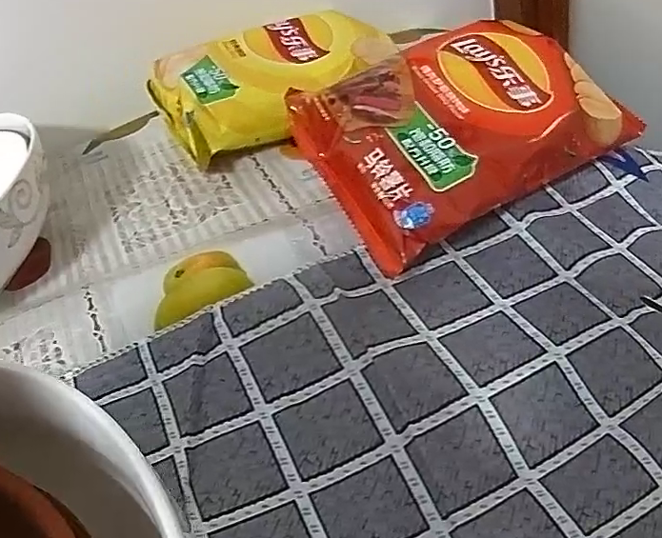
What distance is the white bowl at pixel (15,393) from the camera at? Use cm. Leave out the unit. 10.8
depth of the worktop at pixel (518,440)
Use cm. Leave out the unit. 22.4
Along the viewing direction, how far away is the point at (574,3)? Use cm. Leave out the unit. 49.6
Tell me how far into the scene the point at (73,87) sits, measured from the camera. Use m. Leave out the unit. 0.423
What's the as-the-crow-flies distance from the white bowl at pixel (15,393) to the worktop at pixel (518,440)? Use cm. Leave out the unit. 18.9
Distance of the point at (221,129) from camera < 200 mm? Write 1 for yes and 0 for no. 0
